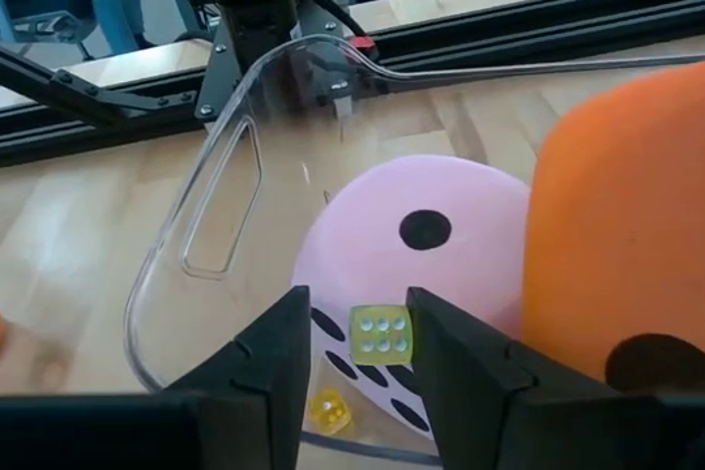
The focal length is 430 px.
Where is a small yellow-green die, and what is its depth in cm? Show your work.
Position in the image: (380, 334)
Edge pixels: (380, 304), (380, 364)
Apparent size = 364 - 304 = 60 px
Real size: about 1.4 cm
Distance = focal length * real size / apparent size = 430 * 1.4 / 60 = 10.0 cm
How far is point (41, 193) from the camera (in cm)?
33.7
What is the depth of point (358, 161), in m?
0.297
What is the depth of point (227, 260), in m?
0.260
